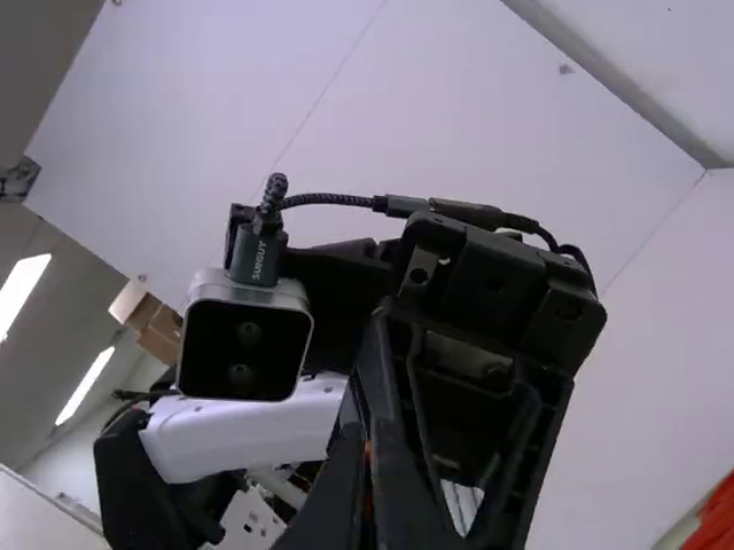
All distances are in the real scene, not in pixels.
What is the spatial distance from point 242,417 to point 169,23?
29.15 inches

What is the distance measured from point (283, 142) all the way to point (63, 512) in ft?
13.571

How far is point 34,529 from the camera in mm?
3410

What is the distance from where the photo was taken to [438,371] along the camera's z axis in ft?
0.445

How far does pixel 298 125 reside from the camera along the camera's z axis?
0.772 meters

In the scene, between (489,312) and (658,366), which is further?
(658,366)

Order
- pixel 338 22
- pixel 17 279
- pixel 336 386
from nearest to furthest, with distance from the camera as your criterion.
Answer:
pixel 336 386 → pixel 338 22 → pixel 17 279

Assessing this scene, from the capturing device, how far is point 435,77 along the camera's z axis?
75.0 centimetres

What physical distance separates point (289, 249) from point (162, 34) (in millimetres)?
780

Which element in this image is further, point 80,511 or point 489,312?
point 80,511

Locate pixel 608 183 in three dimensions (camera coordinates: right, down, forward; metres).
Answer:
(0.415, -0.167, 0.772)

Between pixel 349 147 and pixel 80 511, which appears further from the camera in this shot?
pixel 80 511

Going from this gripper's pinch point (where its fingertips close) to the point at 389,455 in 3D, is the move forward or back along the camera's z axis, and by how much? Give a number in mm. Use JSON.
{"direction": "back", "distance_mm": 20}

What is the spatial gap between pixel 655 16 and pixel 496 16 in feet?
0.785

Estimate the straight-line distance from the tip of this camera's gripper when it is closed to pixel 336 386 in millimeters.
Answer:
182

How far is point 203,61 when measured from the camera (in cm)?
75.6

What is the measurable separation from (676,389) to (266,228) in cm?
58.1

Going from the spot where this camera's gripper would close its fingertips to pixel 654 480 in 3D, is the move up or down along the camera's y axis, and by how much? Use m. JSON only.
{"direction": "down", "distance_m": 0.184}

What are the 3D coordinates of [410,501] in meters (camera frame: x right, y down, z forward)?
(0.006, 0.030, 0.061)

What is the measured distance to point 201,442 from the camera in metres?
0.291

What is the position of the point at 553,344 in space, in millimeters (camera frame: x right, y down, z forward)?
(57, 20, 139)

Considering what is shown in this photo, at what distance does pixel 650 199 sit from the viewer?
0.774 meters

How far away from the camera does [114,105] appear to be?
30.60 inches

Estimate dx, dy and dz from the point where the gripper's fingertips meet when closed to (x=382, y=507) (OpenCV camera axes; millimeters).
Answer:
(1, -4, -35)

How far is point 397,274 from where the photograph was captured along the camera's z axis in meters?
0.155

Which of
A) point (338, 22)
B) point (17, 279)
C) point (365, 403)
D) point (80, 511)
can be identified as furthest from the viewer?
point (80, 511)

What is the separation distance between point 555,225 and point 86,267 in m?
3.446
